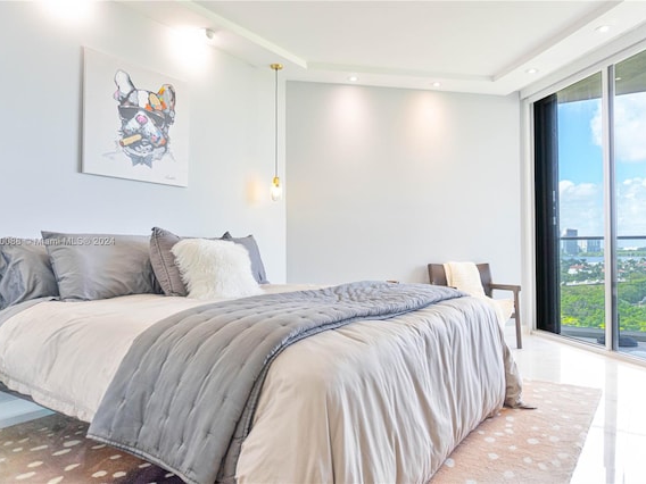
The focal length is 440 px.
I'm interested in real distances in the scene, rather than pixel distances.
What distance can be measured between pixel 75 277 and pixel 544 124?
4742mm

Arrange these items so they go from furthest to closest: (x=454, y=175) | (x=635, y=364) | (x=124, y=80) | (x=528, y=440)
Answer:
(x=454, y=175), (x=635, y=364), (x=124, y=80), (x=528, y=440)

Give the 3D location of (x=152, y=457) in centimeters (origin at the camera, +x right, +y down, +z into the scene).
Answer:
(-53, 67, 138)

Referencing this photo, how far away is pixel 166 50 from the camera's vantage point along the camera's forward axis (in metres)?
3.32

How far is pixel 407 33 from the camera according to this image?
3610 mm

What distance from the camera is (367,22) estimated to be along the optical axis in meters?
3.42

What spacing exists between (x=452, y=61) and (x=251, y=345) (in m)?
3.81

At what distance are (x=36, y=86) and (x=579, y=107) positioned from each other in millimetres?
4582

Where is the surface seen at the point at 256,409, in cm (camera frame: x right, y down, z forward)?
(-18, 46, 122)

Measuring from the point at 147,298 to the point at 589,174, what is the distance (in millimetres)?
4061

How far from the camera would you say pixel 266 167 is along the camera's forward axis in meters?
4.19

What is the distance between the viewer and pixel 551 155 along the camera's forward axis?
4.71m

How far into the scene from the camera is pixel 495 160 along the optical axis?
4.94m

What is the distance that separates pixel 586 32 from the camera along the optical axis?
11.3 feet

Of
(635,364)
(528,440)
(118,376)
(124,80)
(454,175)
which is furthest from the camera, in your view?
(454,175)

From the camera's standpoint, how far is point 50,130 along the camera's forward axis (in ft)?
8.62

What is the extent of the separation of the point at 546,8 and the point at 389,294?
8.37 ft

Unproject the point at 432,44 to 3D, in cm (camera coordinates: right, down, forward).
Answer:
(96, -172, 381)

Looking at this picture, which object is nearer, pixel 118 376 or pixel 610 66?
pixel 118 376

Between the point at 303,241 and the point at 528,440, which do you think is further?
the point at 303,241

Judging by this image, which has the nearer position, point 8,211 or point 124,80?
point 8,211

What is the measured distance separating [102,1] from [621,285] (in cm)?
460

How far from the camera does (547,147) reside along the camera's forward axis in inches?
188
